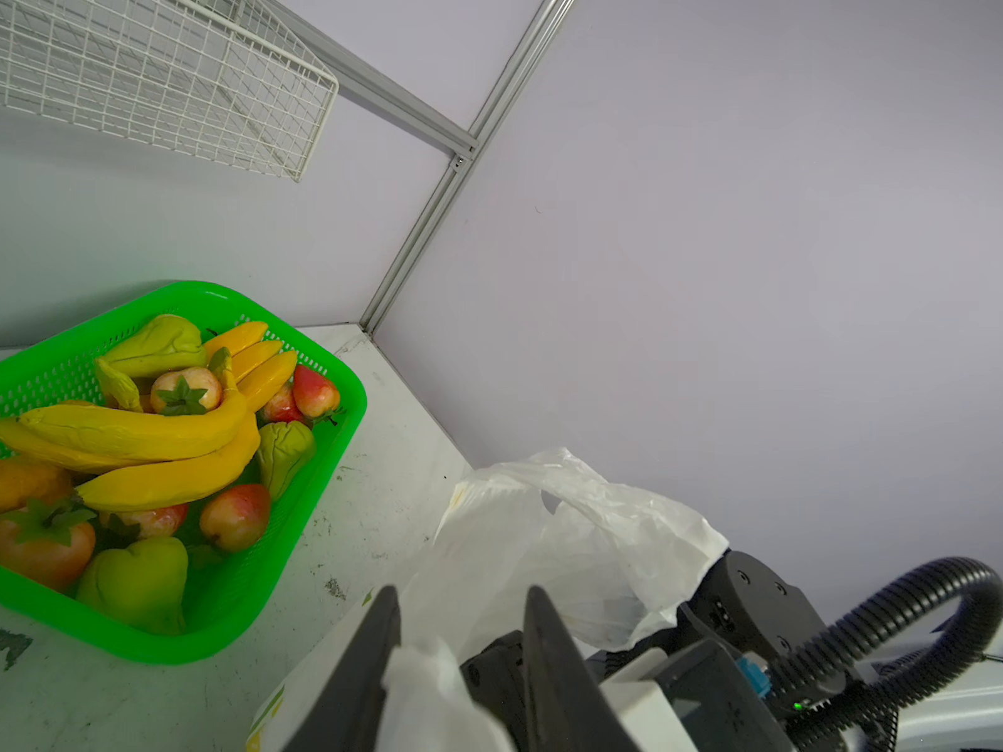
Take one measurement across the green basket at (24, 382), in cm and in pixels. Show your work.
Real size ~ 34.8 cm
Edges: (27, 615), (184, 282)
Apparent size = sqrt((184 - 27)**2 + (615 - 282)**2) = 368 px
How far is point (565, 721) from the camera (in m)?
0.062
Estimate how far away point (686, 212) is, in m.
0.617
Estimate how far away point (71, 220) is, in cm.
42.0
